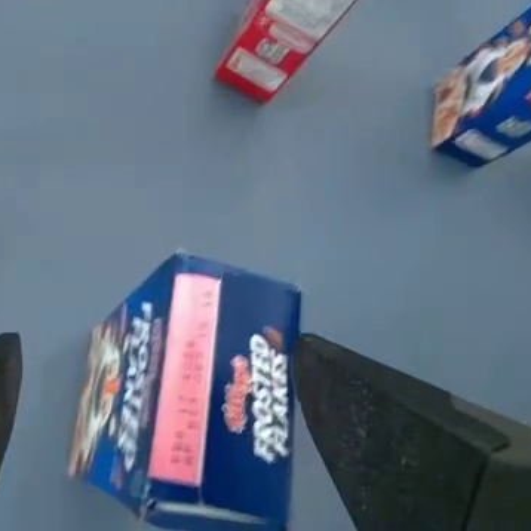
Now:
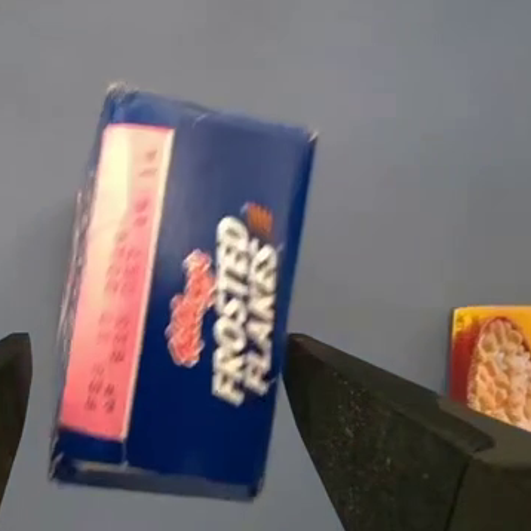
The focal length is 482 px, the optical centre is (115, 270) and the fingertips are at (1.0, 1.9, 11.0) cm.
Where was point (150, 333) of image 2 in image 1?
[212, 409]
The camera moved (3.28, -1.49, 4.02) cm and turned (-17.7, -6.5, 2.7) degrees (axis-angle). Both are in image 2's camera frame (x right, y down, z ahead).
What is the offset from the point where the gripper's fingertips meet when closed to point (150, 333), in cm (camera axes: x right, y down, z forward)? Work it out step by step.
Same point in image 1: (212, 409)
Lens distortion: small
Corrected for the turn = (212, 409) rotated by (17.7, 6.5, -2.7) degrees = (269, 252)
Parallax in x = 269 - 150 = 119 px
Pixels from centre = 269 - 115 = 154 px
Depth = (focal length × move right - pixels from centre × move ahead) / parallax = (482 × 3.28 - 154 × 4.02) / 119 = (1580.96 - 619.08) / 119 = 961.88 / 119 = 8.1 cm
Right of the camera = (x - centre x) × depth / focal length = (150 - 115) × 8.1 / 482 = 0.6 cm
Down from the camera = (y - centre y) × depth / focal length = (333 - 270) × 8.1 / 482 = 1.1 cm
Offset = (right, down, depth) - fingertips = (0.6, 1.1, 8.1) - (1.0, 1.9, 11.0) = (-0.4, -0.8, -2.9) cm
Would the fingertips close on that exact spot? maybe
